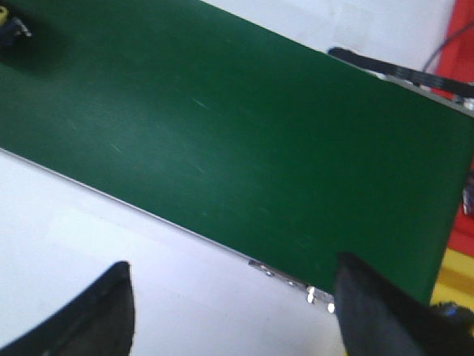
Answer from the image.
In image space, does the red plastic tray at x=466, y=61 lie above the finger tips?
yes

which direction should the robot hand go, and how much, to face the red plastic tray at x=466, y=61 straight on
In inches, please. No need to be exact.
8 inches right; 2 inches up

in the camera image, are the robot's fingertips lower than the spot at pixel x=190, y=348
no

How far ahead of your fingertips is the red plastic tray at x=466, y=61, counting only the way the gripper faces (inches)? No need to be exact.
11 inches

